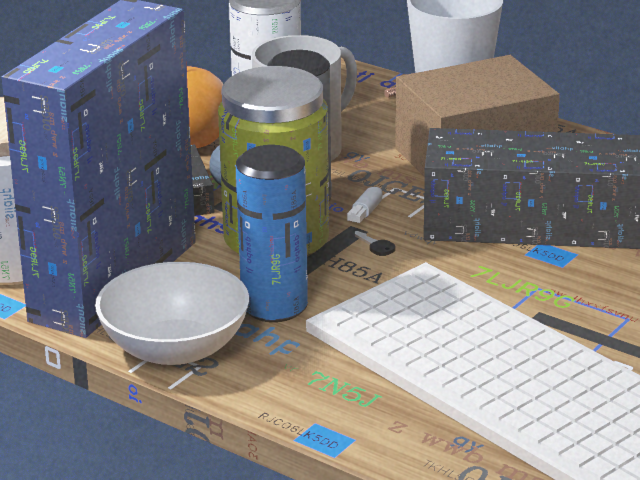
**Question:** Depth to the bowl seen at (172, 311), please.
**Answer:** I'd estimate 1.50 m.

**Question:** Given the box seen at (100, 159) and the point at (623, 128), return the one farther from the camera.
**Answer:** The point at (623, 128), it's more distant.

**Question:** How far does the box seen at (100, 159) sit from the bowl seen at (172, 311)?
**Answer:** About 0.14 m.

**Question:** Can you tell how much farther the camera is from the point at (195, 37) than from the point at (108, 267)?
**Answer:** The gap is 2.30 m.

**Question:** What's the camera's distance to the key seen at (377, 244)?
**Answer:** Estimated at 1.60 m.

